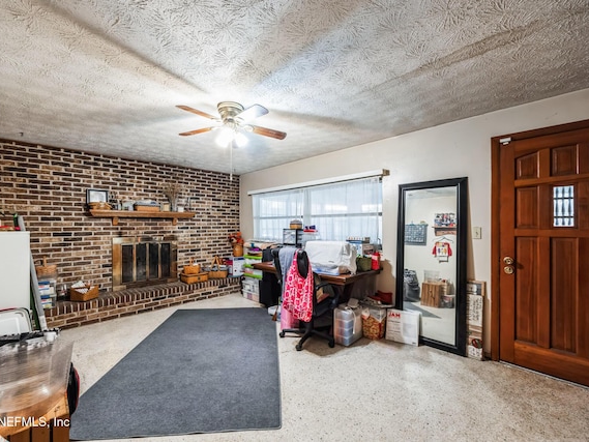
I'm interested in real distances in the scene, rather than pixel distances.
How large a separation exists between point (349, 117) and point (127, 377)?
10.0ft

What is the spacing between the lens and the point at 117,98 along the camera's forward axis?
7.11ft

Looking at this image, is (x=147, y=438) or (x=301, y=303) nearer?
(x=147, y=438)

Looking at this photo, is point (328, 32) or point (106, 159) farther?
point (106, 159)

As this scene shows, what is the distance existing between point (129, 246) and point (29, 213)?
49.0 inches

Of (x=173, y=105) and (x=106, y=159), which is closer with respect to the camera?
(x=173, y=105)

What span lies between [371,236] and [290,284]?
1357mm

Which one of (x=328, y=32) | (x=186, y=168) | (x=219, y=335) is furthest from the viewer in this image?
(x=186, y=168)

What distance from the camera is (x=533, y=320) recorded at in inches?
93.8

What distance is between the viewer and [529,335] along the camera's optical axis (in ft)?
7.87

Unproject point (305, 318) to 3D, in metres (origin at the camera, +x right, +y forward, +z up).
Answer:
(0.11, 2.72, -0.98)

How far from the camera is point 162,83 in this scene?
193 centimetres

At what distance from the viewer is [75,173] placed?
12.1 feet

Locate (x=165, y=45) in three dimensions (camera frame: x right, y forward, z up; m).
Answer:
(-0.74, 1.52, 1.00)

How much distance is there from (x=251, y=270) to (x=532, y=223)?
145 inches

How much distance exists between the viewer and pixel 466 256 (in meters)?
2.71

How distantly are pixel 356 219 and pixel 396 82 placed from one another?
1991 mm

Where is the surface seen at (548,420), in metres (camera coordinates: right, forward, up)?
(1.63, 1.80, -1.29)

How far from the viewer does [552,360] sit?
228 cm

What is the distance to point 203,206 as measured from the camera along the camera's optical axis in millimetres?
5022

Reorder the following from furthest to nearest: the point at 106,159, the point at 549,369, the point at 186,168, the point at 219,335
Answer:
the point at 186,168 → the point at 106,159 → the point at 219,335 → the point at 549,369

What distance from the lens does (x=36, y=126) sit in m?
2.78

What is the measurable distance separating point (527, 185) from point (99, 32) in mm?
3302
